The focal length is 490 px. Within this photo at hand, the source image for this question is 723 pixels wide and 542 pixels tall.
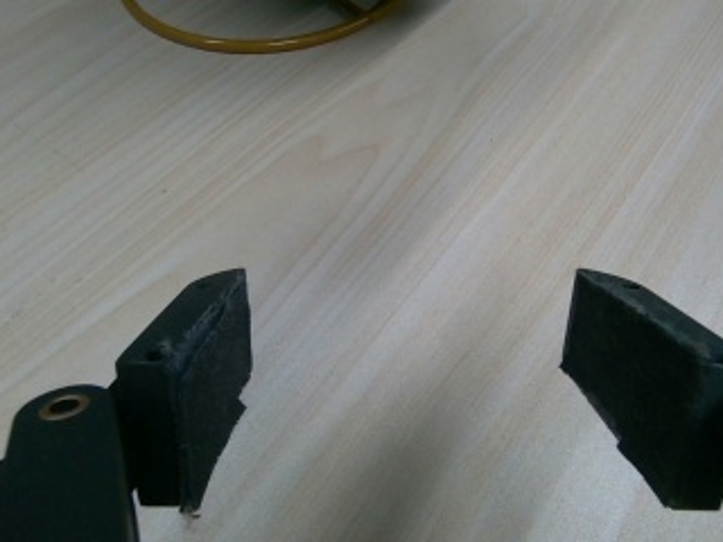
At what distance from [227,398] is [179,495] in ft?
0.060

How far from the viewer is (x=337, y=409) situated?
14.4cm

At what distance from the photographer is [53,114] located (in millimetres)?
206

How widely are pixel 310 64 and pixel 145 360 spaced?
18.5cm

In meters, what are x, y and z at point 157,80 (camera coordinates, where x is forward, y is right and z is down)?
(0.215, -0.090, -0.085)

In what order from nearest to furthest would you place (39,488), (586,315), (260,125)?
(39,488) < (586,315) < (260,125)

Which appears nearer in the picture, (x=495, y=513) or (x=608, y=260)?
(x=495, y=513)

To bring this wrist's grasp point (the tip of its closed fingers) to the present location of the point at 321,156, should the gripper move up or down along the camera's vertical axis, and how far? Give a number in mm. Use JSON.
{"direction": "up", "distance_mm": 51}

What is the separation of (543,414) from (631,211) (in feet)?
0.282

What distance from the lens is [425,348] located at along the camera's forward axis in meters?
0.153

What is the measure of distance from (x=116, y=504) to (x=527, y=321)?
132 millimetres

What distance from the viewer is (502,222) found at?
175mm

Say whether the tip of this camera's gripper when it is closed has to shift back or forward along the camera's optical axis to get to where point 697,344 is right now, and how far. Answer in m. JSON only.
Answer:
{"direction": "back", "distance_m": 0.042}

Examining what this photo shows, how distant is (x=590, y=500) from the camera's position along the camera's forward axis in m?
0.130

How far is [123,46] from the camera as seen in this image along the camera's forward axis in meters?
0.227

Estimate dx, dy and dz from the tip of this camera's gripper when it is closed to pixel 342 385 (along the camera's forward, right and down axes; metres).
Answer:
(0.035, -0.017, 0.028)

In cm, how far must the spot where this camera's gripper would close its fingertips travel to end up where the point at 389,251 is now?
5.9

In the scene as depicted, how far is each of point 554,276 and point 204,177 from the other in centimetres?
13.3

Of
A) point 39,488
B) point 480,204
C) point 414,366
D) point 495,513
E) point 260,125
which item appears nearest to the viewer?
point 39,488

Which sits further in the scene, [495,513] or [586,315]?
[495,513]

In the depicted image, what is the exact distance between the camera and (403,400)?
0.475ft

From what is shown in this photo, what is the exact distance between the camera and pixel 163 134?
19.9cm

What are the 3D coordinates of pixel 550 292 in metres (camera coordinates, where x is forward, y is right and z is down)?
(0.161, 0.062, 0.007)

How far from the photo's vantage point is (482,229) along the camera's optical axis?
17.4cm

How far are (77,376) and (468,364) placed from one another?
0.120 m

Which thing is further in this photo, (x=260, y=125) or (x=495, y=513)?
(x=260, y=125)

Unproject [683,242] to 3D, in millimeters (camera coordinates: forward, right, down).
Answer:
(170, 113, -10)
